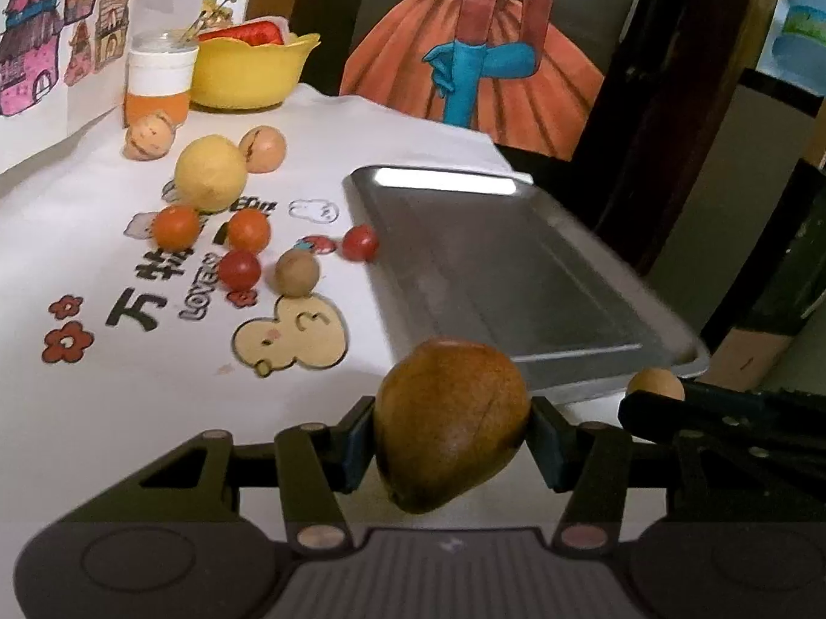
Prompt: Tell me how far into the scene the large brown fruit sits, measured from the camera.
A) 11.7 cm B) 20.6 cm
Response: A

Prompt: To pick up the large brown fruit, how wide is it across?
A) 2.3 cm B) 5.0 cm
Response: B

